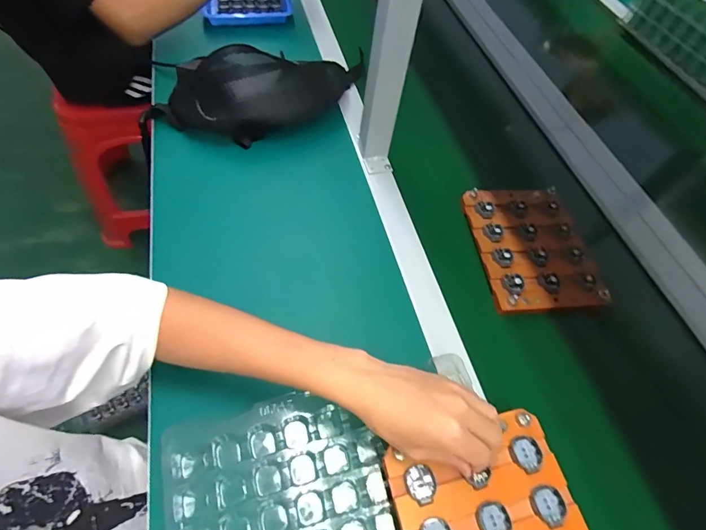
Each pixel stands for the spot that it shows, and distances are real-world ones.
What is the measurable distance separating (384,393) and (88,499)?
0.28 m

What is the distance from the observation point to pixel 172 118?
0.62 metres

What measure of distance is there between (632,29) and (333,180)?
85.2 cm

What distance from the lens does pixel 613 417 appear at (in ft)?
2.22

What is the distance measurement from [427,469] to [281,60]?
1.958ft

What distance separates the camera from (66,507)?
347 millimetres

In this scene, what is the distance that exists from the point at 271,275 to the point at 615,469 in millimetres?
597

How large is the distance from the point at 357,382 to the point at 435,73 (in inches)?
15.85

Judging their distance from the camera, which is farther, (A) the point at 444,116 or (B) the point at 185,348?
(A) the point at 444,116

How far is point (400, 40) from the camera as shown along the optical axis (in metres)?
0.48

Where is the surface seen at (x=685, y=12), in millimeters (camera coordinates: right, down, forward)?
(690, -525, 845)

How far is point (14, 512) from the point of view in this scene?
0.30 meters

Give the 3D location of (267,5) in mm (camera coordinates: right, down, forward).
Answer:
(-177, -536, 823)

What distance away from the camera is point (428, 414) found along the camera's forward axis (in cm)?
32.4

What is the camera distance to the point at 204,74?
59.9cm

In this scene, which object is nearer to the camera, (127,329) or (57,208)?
(127,329)

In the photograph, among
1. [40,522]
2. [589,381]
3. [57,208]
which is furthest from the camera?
[57,208]

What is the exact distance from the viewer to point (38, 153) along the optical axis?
1.35m

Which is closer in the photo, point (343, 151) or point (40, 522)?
point (40, 522)

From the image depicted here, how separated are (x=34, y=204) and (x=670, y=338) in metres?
1.85

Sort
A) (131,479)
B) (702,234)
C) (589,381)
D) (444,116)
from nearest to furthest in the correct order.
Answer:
(131,479) < (444,116) < (589,381) < (702,234)

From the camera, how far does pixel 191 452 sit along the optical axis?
38.6 cm

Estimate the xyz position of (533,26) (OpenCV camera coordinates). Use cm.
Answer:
(57.0, -75.5, 127.9)
